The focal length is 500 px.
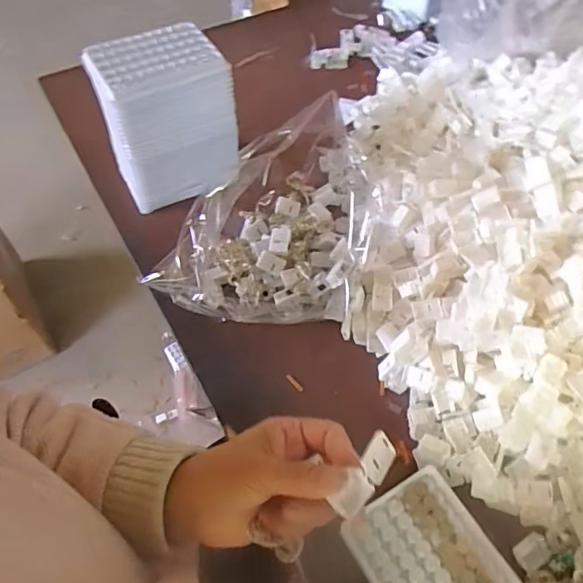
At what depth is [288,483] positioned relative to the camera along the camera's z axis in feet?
1.000

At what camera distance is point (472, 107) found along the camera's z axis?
0.591 m

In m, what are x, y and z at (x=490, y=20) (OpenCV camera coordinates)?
(0.227, -0.307, 0.577)

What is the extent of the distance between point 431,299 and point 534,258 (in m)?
0.099

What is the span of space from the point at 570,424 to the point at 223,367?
0.313m

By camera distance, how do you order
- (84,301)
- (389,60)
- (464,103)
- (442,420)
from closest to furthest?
(442,420) → (464,103) → (389,60) → (84,301)

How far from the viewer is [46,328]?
137.9 centimetres

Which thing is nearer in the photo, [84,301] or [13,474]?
[13,474]

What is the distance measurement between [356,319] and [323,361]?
2.15 inches

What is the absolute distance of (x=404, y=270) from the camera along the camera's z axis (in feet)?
1.695

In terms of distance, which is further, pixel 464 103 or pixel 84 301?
pixel 84 301

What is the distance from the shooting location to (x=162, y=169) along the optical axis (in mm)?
576

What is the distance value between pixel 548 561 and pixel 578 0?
543 mm

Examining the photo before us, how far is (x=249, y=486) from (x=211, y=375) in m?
0.204

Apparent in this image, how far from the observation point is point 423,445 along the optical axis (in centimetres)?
43.9

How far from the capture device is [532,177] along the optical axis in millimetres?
475

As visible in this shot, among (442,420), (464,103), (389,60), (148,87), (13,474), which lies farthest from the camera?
(389,60)

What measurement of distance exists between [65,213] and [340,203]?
1.609 m

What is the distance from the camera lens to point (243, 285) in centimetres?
54.3

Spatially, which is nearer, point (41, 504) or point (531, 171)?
point (41, 504)

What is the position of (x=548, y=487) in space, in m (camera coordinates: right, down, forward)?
(0.208, 0.158, 0.395)

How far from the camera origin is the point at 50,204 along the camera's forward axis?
2.034 meters

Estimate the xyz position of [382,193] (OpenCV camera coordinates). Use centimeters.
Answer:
(10.2, -10.8, 56.2)
